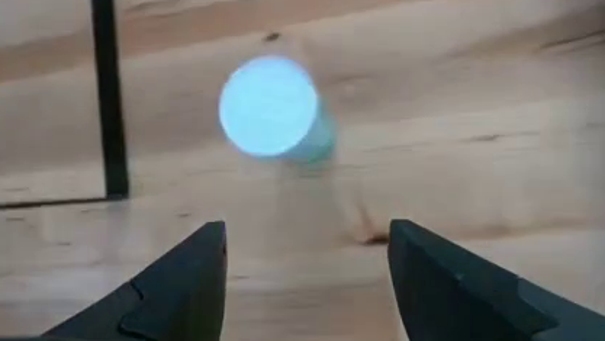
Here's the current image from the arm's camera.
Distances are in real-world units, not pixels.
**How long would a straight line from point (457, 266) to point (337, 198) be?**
approximately 10.2 centimetres

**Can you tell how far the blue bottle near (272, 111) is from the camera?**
approximately 12.3 centimetres

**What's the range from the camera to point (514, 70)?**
approximately 17.4 centimetres

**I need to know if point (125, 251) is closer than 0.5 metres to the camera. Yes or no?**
yes

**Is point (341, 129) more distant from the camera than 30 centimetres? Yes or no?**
no

